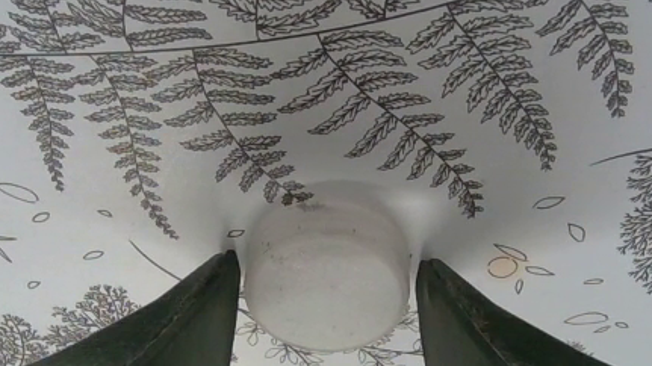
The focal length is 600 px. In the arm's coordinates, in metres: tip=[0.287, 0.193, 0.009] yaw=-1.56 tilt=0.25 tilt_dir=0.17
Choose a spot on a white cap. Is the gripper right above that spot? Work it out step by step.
White cap: at (327, 266)
Spot straight below the gripper: (325, 267)
Gap right in the picture ~ 0.001 m
Gap up in the picture ~ 0.011 m
Picture right, in the arm's axes = (cos(yaw), sin(yaw)) = (cos(-1.56), sin(-1.56)) = (0.011, -1.000)
Picture up, in the arm's axes = (-sin(yaw), cos(yaw)) = (1.000, 0.011)
Move = gap right * picture right + gap up * picture up = 0.001 * (0.011, -1.000) + 0.011 * (1.000, 0.011) = (0.011, -0.001) m
Target = tip + move = (0.287, 0.193) + (0.011, -0.001) = (0.298, 0.192) m
Distance to move = sqrt(0.011**2 + (-0.001)**2) = 0.011 m
Lined up (within 0.02 m)? 0.011 < 0.02, so yes
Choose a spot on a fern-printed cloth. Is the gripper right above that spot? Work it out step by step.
Fern-printed cloth: at (345, 12)
Spot straight below the gripper: (325, 267)
Gap right in the picture ~ 0.004 m
Gap up in the picture ~ 0.064 m
Picture right, in the arm's axes = (cos(yaw), sin(yaw)) = (cos(-1.56), sin(-1.56)) = (0.011, -1.000)
Picture up, in the arm's axes = (-sin(yaw), cos(yaw)) = (1.000, 0.011)
Move = gap right * picture right + gap up * picture up = 0.004 * (0.011, -1.000) + 0.064 * (1.000, 0.011) = (0.064, -0.003) m
Target = tip + move = (0.287, 0.193) + (0.064, -0.003) = (0.351, 0.190) m
Distance to move = sqrt(0.064**2 + (-0.003)**2) = 0.064 m
Lined up (within 0.02 m)? 0.064 >= 0.02, so no
